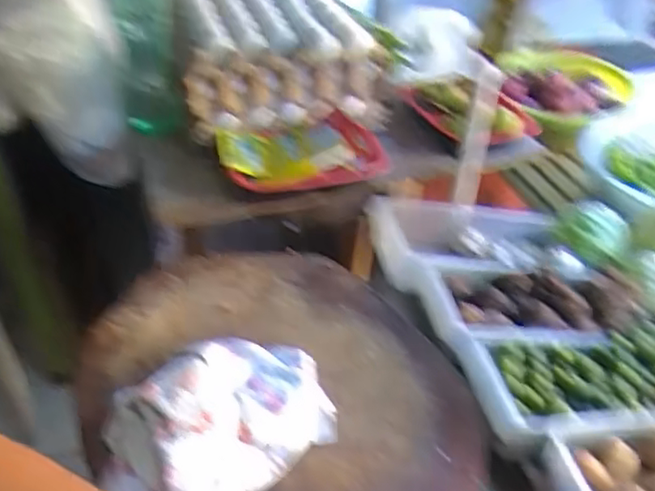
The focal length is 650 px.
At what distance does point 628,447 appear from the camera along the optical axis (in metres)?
0.669

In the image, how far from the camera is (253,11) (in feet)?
3.423

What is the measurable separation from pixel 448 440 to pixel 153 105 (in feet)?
2.129

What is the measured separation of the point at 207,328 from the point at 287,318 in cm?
9.7

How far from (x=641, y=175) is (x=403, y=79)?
0.416 meters

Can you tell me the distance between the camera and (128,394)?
0.642 metres

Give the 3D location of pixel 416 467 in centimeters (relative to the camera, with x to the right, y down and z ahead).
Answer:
(8.8, 22.1, 63.8)

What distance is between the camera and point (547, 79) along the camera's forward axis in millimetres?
1192

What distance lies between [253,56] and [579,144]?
0.625 metres

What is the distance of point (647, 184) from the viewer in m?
1.061

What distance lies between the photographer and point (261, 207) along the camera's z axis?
2.916 feet

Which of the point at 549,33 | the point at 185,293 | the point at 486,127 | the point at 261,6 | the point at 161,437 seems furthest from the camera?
the point at 549,33

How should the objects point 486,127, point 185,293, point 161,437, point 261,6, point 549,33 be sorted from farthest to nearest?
point 549,33, point 261,6, point 486,127, point 185,293, point 161,437

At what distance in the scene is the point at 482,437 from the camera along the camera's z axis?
2.154 ft

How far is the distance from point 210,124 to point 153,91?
116 mm

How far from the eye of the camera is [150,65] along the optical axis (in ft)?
3.126

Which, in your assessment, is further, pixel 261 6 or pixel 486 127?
pixel 261 6

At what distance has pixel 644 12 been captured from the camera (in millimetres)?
1513

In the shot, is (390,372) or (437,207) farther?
(437,207)

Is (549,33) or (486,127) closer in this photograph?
(486,127)

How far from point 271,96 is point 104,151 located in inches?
10.89

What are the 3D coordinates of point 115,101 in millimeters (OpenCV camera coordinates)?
(-326, -221, 989)

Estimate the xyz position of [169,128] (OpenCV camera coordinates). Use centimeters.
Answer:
(-24.2, -17.9, 98.6)
